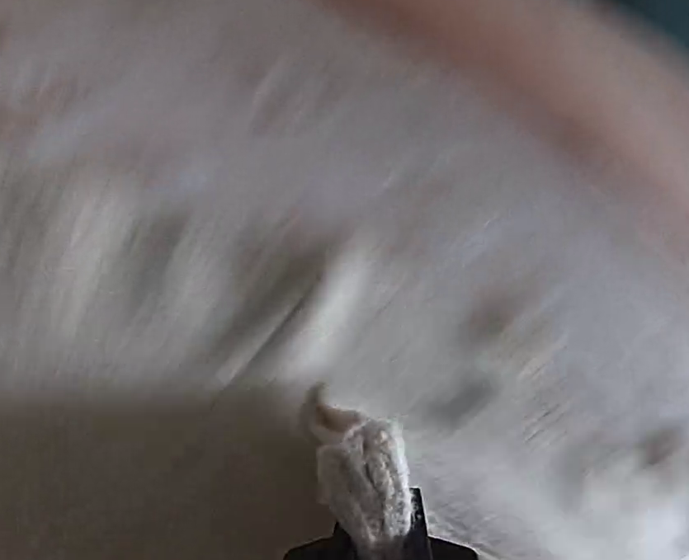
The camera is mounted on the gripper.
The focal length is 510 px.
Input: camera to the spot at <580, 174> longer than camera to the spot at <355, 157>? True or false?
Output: True
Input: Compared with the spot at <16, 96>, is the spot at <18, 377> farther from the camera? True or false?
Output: False
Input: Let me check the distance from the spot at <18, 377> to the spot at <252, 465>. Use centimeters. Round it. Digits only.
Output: 8
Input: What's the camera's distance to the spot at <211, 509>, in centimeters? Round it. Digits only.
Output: 13
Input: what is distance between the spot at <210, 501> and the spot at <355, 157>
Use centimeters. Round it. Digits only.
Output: 20
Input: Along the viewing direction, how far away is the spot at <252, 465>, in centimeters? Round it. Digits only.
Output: 15
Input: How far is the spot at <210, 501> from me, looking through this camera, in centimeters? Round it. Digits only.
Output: 13
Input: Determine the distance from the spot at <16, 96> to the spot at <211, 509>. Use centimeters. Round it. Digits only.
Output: 19
